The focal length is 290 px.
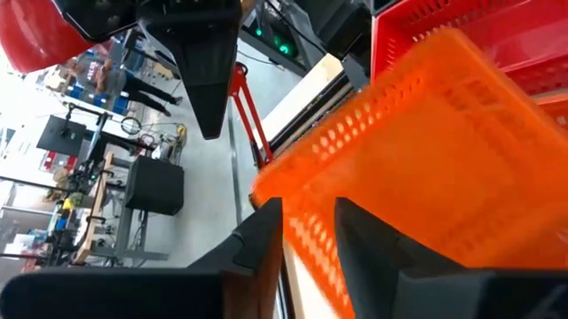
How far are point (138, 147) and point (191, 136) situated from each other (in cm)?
102.3

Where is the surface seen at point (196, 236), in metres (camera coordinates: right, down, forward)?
(-0.923, 0.772, 2.970)

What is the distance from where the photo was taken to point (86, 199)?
3259mm

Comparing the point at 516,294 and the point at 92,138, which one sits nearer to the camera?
the point at 516,294

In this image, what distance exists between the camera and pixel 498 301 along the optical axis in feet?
0.12

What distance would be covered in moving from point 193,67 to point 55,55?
0.23 m

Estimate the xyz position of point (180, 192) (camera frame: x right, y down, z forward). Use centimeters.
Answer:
(-129.2, 38.2, 352.6)

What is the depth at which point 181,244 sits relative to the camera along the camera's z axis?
3194 mm

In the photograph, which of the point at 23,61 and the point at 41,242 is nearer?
the point at 23,61

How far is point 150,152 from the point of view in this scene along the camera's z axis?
443.5 cm

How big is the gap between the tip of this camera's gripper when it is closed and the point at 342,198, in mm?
14

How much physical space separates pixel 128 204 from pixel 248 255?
11.784ft

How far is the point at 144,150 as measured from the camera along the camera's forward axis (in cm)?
444.8

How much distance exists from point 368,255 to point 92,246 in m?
3.45

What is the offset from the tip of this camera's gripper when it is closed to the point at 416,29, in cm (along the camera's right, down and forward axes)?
(13.0, -16.1, 19.6)

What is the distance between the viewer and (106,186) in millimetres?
3328

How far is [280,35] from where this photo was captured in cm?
207.3

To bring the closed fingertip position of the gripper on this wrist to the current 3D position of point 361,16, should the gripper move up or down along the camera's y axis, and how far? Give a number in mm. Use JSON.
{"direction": "up", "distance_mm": 251}

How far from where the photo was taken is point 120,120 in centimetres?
455.4

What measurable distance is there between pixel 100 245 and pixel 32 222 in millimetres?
1192

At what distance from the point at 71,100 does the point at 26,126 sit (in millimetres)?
677

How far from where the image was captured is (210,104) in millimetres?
200

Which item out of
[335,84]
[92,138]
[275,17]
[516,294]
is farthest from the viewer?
[92,138]

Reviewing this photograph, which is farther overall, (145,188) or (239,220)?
(145,188)

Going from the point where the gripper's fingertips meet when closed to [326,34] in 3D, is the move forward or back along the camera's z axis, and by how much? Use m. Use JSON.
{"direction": "forward", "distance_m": 0.360}

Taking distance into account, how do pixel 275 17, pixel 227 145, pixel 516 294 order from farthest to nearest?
pixel 227 145
pixel 275 17
pixel 516 294

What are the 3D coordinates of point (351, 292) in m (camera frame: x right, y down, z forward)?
(0.020, 0.039, 0.085)
